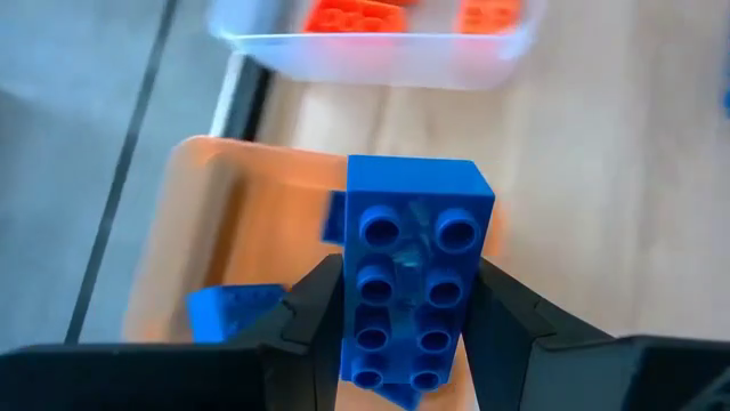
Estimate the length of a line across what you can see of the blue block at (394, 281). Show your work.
Real size ≈ 3.0 cm
Opposite edges: (344, 279), (472, 286)
Size in pixels = √((472 - 344)² + (286 - 279)²) = 128 px
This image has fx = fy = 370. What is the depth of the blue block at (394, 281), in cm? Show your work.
Depth = focal length · real size / size in pixels = 370 · 3.0 / 128 = 8.7 cm
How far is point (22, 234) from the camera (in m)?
1.74
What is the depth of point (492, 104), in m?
0.23
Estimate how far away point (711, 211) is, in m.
0.18
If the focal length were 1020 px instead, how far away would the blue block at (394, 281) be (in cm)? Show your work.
Depth = focal length · real size / size in pixels = 1020 · 3.0 / 128 = 23.9 cm
